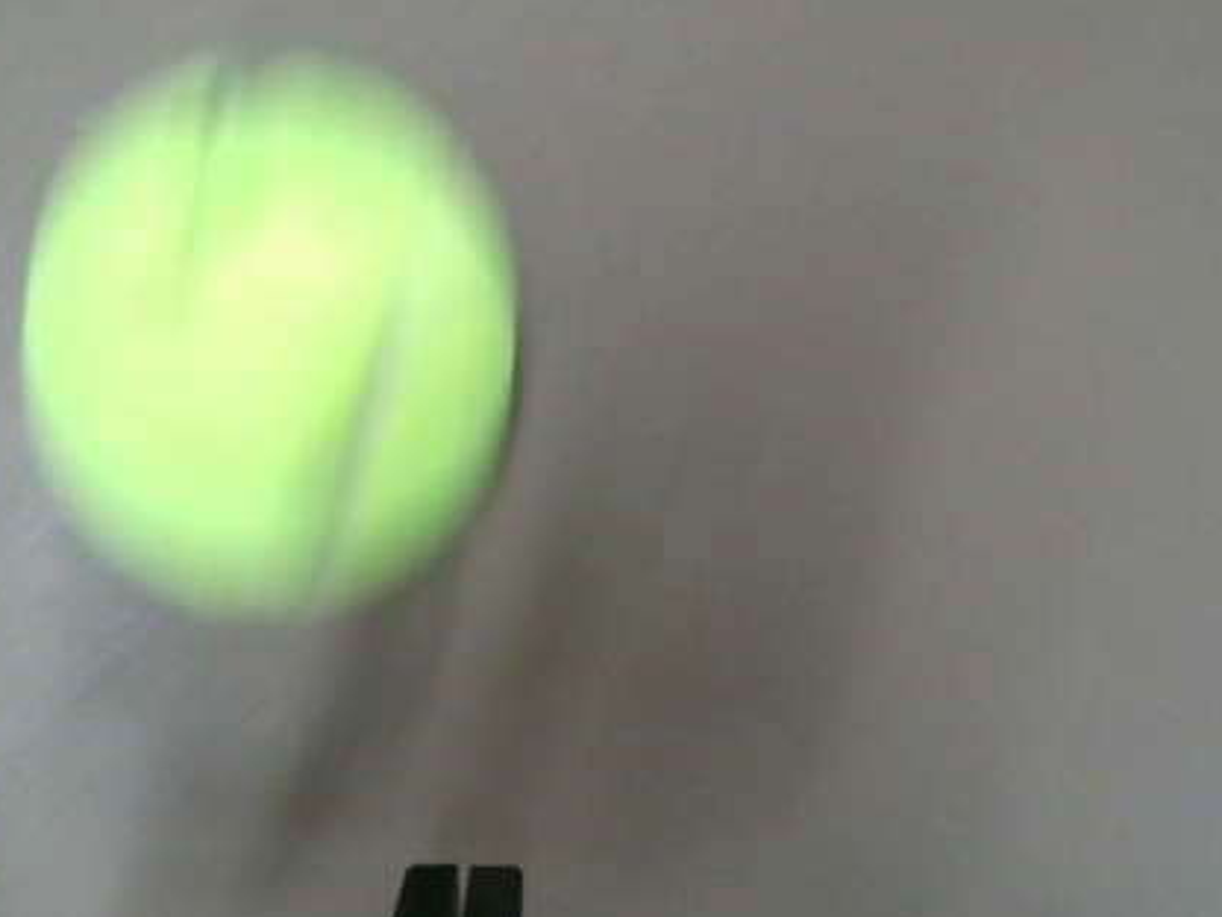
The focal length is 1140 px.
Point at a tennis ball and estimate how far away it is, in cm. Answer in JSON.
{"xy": [271, 313], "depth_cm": 17.2}
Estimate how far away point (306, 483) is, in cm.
17.5
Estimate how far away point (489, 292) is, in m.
0.182
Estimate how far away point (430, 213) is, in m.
0.179
